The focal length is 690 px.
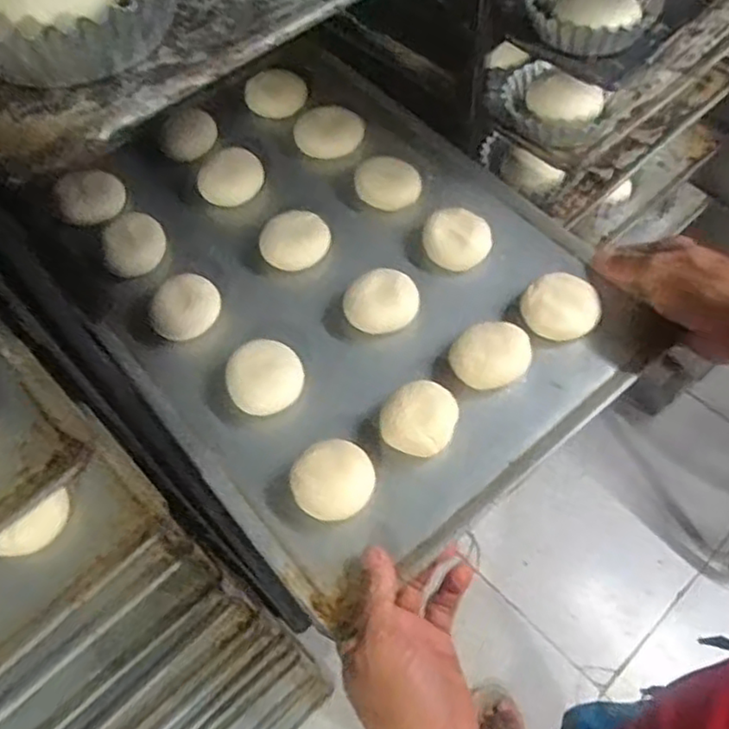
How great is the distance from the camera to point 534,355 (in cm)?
49.2

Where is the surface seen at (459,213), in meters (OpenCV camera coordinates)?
(0.074, -0.116, 0.535)

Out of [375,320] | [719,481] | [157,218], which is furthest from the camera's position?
[719,481]

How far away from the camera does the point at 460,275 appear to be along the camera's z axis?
52.8 cm

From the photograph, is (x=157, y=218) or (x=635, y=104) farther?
(x=635, y=104)

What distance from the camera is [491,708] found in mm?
1156

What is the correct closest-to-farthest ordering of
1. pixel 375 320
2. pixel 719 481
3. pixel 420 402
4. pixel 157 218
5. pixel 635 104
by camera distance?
pixel 420 402, pixel 375 320, pixel 157 218, pixel 635 104, pixel 719 481

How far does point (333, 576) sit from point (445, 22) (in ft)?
1.32

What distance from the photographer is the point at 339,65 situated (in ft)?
2.09

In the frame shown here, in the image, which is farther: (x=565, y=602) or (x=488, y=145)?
(x=565, y=602)

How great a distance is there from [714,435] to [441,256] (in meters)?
1.12

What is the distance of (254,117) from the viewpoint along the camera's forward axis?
0.63m

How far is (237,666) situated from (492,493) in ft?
1.45

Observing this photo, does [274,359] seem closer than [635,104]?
Yes

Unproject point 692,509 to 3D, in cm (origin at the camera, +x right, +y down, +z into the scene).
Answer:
(63.6, 28.1, 134.4)

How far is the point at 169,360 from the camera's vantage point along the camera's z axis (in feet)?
1.63

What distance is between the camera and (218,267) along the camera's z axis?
0.55m

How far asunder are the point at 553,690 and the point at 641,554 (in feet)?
1.01

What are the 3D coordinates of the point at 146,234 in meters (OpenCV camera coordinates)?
(-0.172, -0.102, 0.545)

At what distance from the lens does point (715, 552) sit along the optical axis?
1293mm

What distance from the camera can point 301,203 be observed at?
576 millimetres

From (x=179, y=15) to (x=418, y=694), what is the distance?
0.35 metres

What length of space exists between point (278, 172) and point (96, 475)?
0.31m
